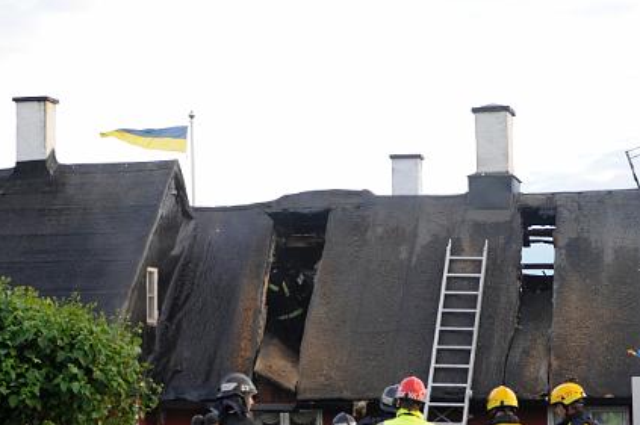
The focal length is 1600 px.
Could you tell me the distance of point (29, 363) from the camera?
691 inches

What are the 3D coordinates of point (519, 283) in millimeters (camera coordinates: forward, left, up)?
(24747, -3086, -1100)

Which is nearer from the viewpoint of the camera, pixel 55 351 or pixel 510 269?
pixel 55 351

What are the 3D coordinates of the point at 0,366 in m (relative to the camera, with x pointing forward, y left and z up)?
(17.29, 3.47, -1.68)

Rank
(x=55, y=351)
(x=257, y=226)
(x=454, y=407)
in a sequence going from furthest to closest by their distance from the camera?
(x=257, y=226) → (x=454, y=407) → (x=55, y=351)

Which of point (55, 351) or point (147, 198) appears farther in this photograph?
point (147, 198)

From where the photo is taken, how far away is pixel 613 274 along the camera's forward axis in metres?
24.4

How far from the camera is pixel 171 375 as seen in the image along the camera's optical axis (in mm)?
24208

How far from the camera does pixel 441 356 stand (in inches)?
928

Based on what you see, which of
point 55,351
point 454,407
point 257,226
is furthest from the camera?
point 257,226

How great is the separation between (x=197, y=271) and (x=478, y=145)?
16.9 feet

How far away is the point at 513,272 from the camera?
24845 mm

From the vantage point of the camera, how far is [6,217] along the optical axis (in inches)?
1031

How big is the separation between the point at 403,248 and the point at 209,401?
4415 mm

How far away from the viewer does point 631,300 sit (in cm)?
2383

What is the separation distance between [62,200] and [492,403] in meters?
14.5

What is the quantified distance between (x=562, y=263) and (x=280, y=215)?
4.87 meters

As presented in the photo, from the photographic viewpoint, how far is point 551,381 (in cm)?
2264

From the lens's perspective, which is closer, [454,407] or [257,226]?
[454,407]

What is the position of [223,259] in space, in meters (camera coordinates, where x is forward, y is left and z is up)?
(26.32, 1.60, -0.77)

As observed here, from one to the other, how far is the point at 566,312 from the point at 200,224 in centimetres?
687

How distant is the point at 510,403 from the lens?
522 inches

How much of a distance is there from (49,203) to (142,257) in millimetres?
2819
